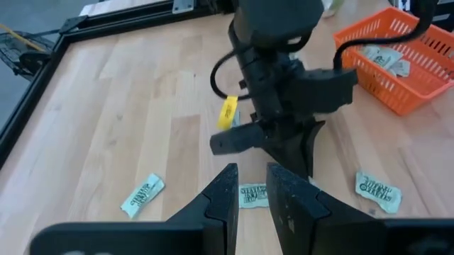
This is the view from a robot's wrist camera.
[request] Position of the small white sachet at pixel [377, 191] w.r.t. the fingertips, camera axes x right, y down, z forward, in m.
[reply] (0.162, 0.053, 0.154)
